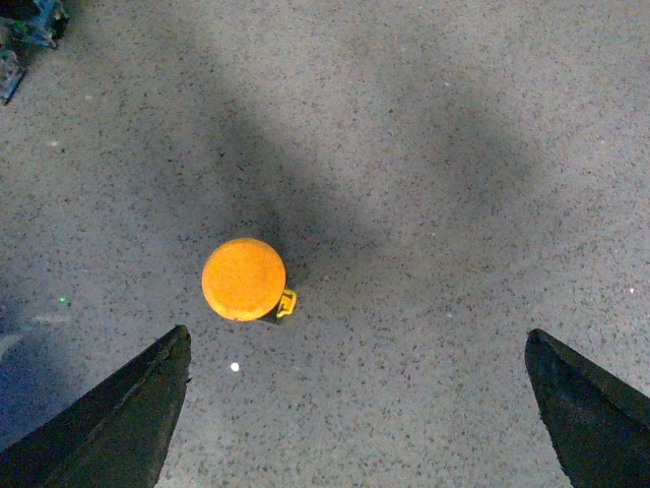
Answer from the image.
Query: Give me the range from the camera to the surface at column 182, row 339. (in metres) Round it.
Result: About 0.09 metres.
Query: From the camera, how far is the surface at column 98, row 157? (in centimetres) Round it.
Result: About 27 centimetres.
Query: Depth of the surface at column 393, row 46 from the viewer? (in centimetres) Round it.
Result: About 31 centimetres.
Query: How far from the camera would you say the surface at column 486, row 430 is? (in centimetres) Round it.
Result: About 24 centimetres.
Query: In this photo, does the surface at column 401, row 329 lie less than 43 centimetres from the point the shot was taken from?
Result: Yes.
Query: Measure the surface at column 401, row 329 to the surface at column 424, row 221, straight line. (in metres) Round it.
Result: About 0.08 metres.
